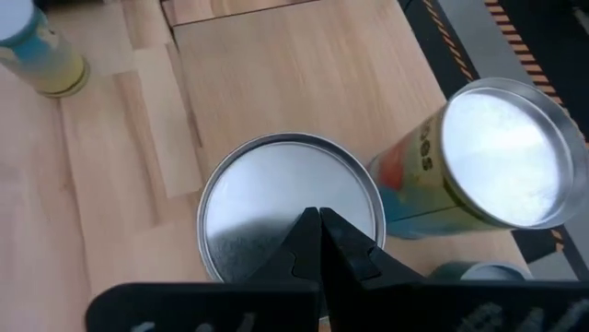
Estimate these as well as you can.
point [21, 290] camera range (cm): 29.9
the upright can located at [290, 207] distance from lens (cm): 11.4
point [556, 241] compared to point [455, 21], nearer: point [556, 241]
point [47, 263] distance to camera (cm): 30.9
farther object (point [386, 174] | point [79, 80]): point [79, 80]
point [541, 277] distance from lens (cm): 126.1
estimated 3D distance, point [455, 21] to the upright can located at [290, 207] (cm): 187.4
